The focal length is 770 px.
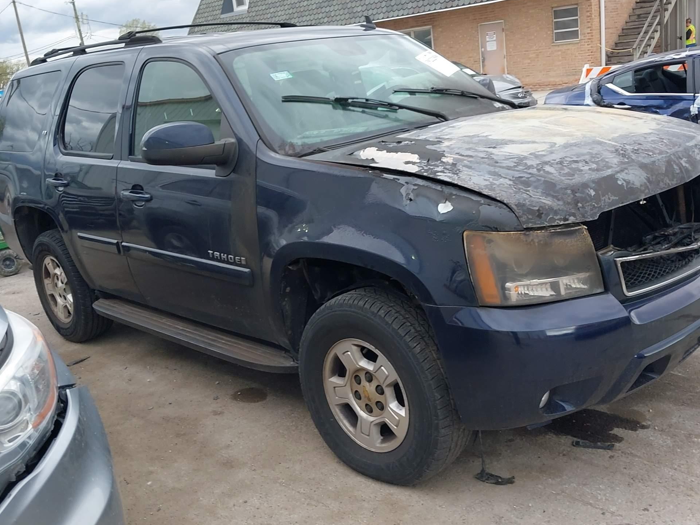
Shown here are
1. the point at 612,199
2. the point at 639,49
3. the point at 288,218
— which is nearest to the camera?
the point at 612,199

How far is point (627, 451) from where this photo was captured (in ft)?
10.7

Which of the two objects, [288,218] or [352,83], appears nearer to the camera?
[288,218]

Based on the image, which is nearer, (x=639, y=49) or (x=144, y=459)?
(x=144, y=459)

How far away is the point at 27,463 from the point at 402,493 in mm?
1635

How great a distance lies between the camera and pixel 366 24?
487 cm

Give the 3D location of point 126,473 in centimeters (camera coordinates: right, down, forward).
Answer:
(-104, 98, 364)

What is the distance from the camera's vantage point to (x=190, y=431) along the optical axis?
13.0 ft

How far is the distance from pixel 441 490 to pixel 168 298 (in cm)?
187

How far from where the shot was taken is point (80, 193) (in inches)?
180

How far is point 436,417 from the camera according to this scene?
2847 millimetres

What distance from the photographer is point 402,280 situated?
2.82 meters

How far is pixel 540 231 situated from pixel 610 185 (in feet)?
1.18

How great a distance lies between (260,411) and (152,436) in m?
0.56

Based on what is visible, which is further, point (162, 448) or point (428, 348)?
point (162, 448)

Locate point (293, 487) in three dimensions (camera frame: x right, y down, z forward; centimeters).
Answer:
(-24, 96, 331)

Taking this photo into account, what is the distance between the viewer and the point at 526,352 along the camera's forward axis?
2.61 m

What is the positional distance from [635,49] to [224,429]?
21474 mm

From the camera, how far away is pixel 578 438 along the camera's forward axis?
3429mm

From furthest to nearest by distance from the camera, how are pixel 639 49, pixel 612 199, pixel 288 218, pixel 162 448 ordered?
pixel 639 49
pixel 162 448
pixel 288 218
pixel 612 199

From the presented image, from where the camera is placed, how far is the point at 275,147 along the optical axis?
133 inches

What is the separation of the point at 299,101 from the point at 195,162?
0.58 metres

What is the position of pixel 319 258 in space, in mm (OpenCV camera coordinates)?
(-126, -16, 3204)
